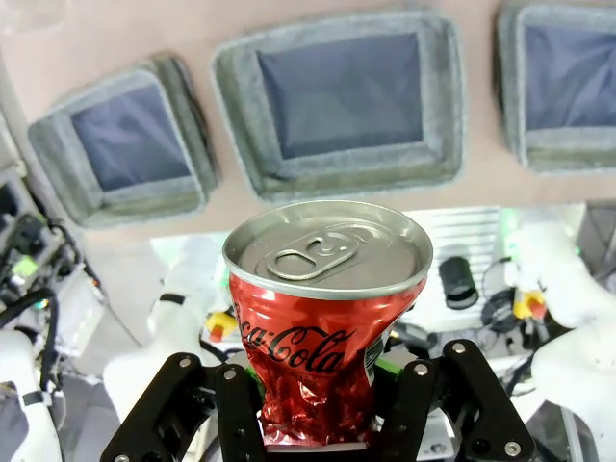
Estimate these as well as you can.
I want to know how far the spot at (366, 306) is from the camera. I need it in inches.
4.0 in from the camera.
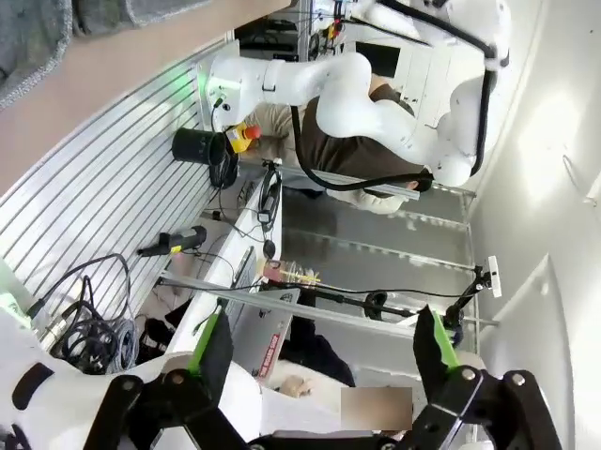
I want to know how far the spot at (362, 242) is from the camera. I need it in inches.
147.0 in from the camera.
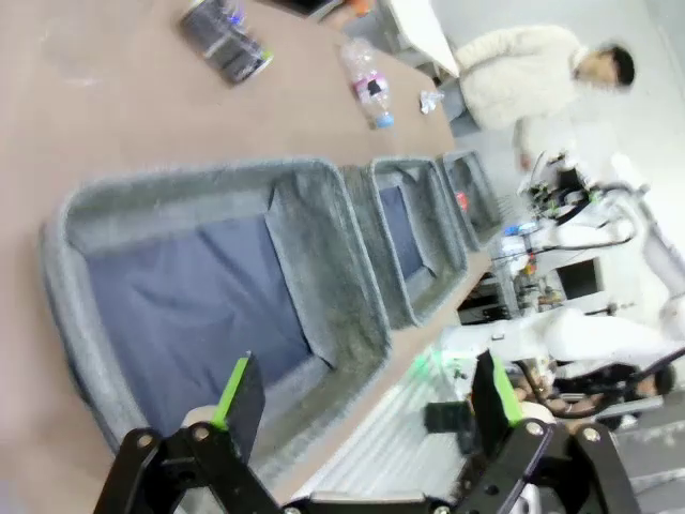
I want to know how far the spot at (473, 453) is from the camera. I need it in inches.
41.0 in from the camera.
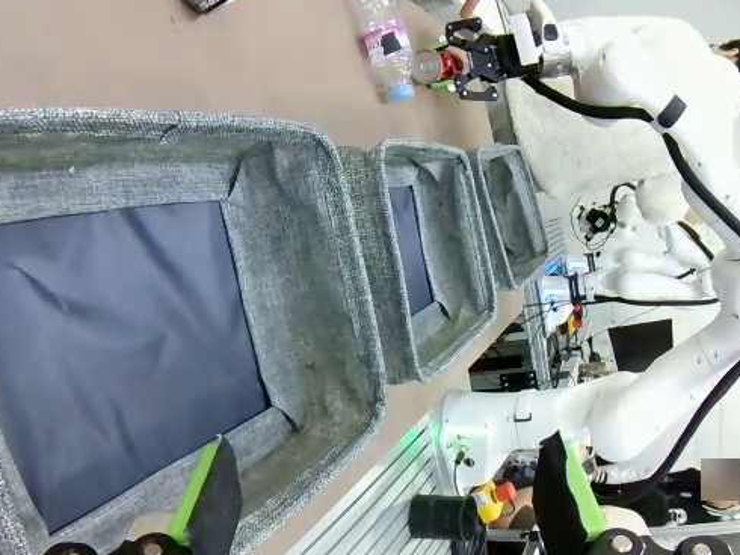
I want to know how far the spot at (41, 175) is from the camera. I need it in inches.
9.9 in from the camera.
